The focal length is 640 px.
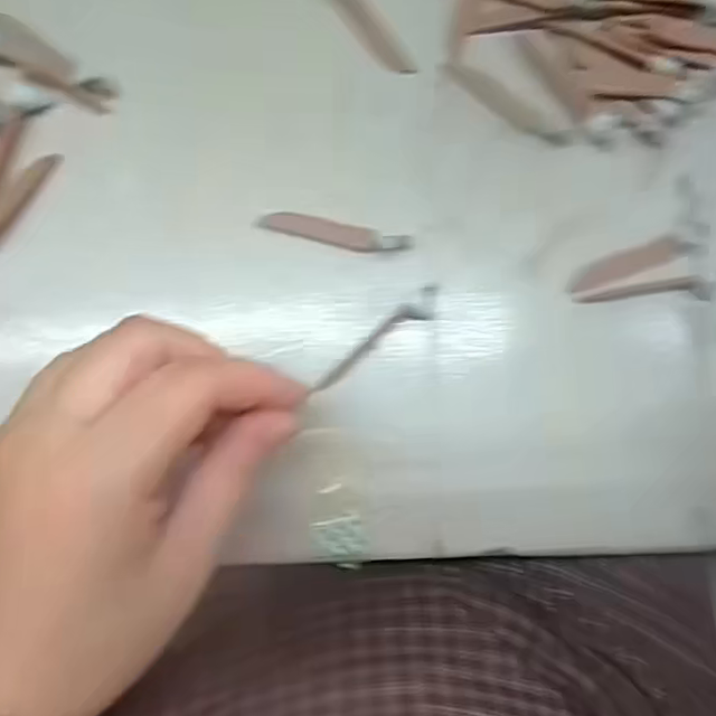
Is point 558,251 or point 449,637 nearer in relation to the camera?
point 558,251

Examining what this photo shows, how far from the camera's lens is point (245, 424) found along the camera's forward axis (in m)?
0.199

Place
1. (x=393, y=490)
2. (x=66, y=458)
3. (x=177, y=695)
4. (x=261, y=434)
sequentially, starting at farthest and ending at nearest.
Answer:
(x=177, y=695) > (x=393, y=490) > (x=261, y=434) > (x=66, y=458)

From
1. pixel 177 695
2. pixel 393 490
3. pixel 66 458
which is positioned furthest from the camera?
pixel 177 695

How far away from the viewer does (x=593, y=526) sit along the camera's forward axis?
248 millimetres

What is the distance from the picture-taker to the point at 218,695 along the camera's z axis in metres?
0.316

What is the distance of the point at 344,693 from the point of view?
0.987ft

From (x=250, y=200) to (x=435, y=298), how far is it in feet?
0.273

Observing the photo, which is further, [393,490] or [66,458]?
[393,490]

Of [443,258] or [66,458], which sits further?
[443,258]

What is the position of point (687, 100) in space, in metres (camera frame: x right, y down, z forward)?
(0.131, -0.103, 0.253)

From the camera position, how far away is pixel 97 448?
166mm

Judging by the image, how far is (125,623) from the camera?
0.170 metres

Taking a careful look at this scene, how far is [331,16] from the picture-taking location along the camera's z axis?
0.854ft

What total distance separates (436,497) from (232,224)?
5.25 inches

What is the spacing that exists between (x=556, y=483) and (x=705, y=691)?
0.243 meters

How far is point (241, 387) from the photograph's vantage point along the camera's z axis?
0.194m

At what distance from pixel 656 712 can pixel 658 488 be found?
0.187 meters

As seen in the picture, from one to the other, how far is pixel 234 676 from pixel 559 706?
167mm

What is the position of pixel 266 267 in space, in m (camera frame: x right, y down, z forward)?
(-0.036, -0.035, 0.252)

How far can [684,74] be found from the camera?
0.834 feet

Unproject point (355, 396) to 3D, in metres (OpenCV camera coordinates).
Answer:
(-0.001, 0.015, 0.249)

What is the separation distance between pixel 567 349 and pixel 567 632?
200 millimetres
